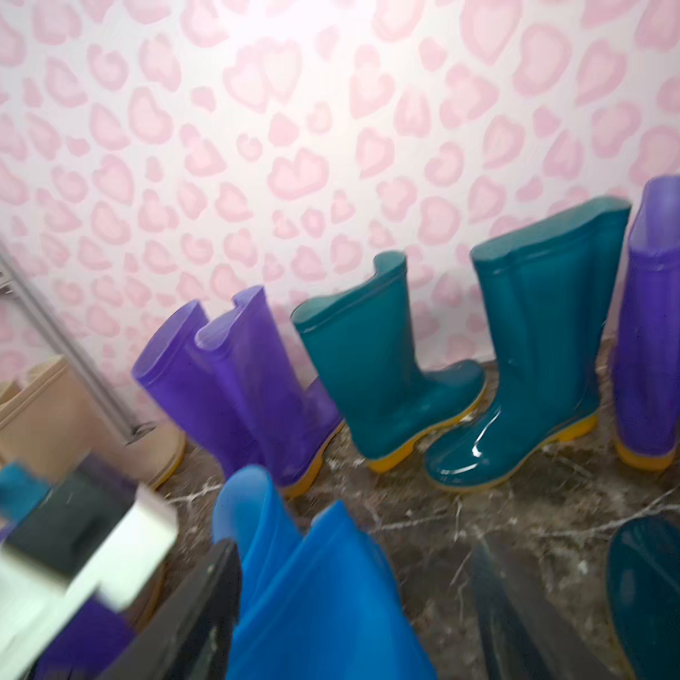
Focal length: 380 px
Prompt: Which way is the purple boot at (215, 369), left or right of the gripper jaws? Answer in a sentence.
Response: Horizontally, the purple boot at (215, 369) is offset from the gripper to the left.

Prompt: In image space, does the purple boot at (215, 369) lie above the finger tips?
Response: Yes.

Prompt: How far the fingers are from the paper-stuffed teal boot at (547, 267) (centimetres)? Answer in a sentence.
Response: Distance from the claw tips to the paper-stuffed teal boot at (547, 267) is estimated at 35.5 centimetres.

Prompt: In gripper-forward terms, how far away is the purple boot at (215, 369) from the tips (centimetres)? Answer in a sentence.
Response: For the fingertips to be even with the purple boot at (215, 369), the arm must advance 31.5 centimetres.

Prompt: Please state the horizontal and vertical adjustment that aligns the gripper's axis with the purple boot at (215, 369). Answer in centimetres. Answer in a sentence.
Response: Aligning the claw with the purple boot at (215, 369) in the gripper's frame takes 16.1 centimetres to the left and 13.5 centimetres down.

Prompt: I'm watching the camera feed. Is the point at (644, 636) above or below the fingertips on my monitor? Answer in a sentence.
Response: In the 2D image, the point at (644, 636) is below the fingertips.

